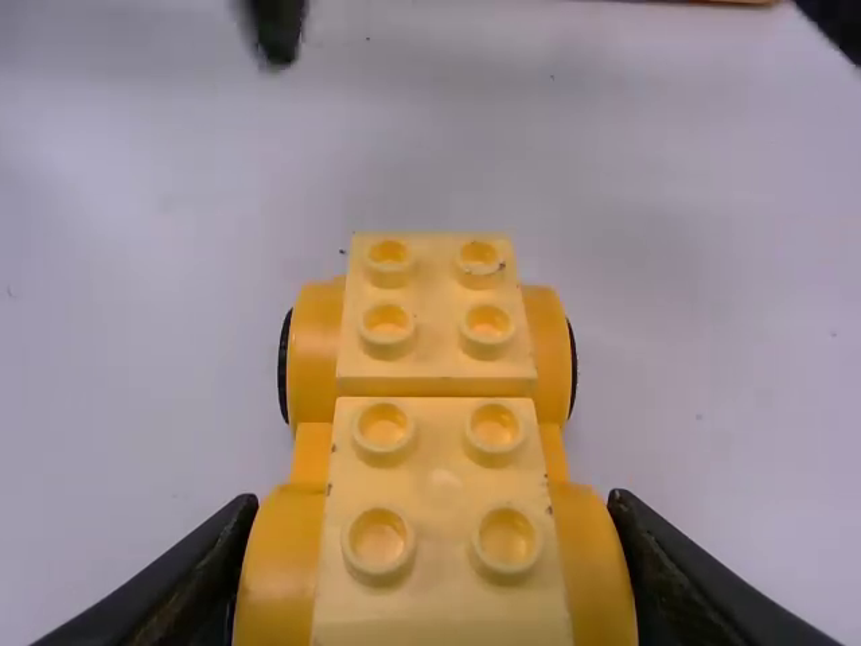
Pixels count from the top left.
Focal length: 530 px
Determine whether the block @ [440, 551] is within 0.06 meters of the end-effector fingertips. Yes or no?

yes

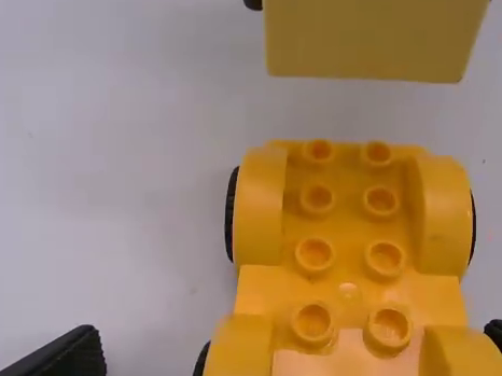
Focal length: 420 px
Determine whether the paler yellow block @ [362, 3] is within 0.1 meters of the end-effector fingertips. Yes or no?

yes

